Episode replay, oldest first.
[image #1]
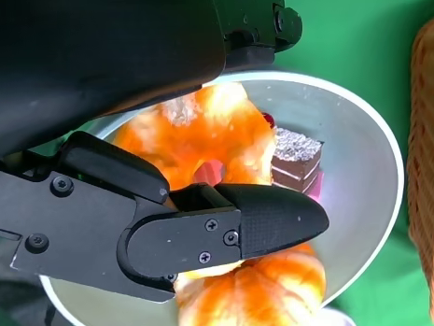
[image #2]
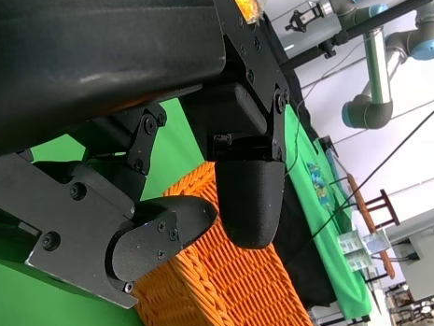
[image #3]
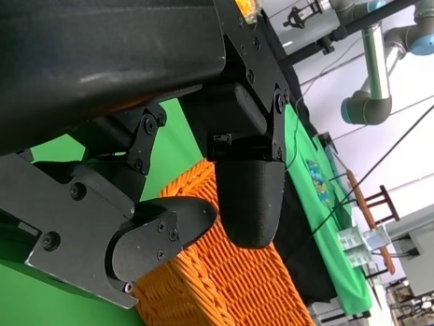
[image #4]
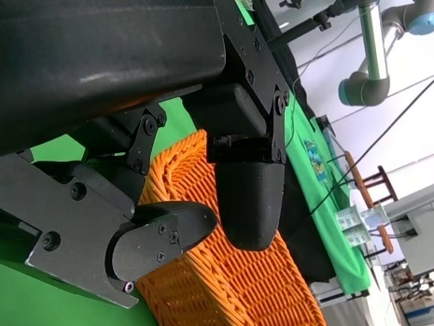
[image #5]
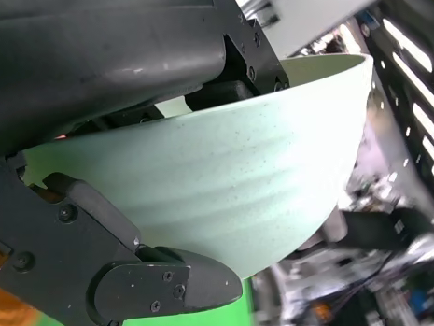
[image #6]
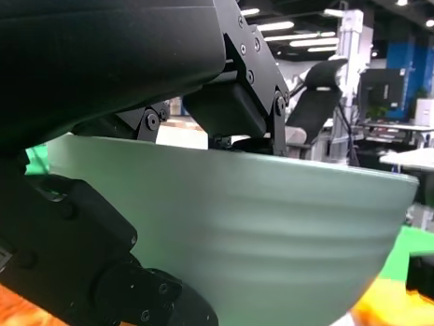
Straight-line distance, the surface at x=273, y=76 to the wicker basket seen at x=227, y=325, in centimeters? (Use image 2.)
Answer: 18.9 cm
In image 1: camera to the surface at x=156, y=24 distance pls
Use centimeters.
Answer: 8.4 cm
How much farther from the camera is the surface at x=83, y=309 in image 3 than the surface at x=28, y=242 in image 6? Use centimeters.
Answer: 19.9 cm
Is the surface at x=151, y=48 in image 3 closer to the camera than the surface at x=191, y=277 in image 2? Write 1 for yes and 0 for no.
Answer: 1
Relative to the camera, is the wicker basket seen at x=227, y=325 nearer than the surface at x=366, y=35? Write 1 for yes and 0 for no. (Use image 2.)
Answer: 1
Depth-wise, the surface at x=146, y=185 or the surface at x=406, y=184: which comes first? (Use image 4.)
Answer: the surface at x=146, y=185
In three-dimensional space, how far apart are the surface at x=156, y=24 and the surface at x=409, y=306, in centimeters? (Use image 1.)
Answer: 49.7 cm
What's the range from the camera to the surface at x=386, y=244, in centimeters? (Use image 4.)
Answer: 101.4 cm
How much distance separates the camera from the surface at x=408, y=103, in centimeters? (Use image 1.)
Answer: 29.0 cm
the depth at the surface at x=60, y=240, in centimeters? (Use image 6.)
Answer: 7.4 cm
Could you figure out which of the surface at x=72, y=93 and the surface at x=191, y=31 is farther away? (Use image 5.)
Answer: the surface at x=191, y=31
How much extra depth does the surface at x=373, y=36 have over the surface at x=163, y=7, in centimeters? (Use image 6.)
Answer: 549.2 cm
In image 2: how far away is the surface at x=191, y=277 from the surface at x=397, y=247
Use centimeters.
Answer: 142.2 cm
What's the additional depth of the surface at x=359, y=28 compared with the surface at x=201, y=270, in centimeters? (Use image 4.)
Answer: 149.5 cm
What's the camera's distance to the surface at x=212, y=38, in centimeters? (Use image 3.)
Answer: 8.7 cm
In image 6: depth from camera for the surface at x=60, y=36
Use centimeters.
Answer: 5.9 cm
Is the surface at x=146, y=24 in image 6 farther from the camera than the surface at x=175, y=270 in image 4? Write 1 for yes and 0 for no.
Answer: 0
